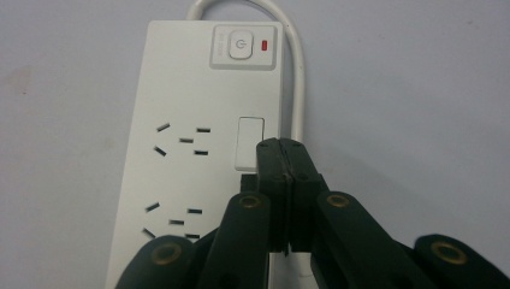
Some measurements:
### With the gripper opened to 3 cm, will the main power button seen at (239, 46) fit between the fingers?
Yes.

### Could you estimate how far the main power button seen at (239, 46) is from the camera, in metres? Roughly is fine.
The depth of the main power button seen at (239, 46) is 0.15 m.

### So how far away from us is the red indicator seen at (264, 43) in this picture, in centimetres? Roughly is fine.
In camera coordinates, the red indicator seen at (264, 43) has a depth of 15 cm.

